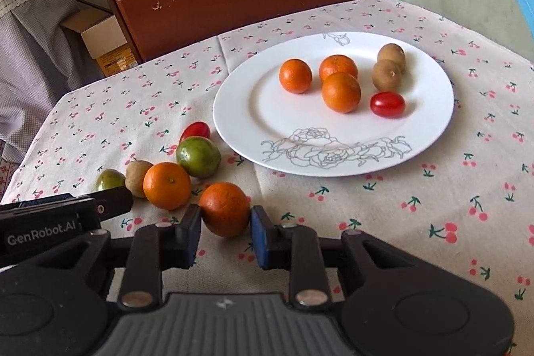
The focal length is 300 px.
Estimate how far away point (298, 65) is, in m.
0.234
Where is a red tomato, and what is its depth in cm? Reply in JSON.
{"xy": [388, 105], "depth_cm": 18.4}
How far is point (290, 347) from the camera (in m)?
0.043
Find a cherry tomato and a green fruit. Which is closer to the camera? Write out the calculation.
Cherry tomato: pixel (200, 126), depth ≈ 23.8 cm
Green fruit: pixel (198, 155), depth ≈ 20.1 cm
Compare the depths: 20.1 < 23.8
Closer: green fruit
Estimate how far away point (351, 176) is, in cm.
17.3
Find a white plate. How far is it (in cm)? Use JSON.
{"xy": [286, 132], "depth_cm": 21.7}
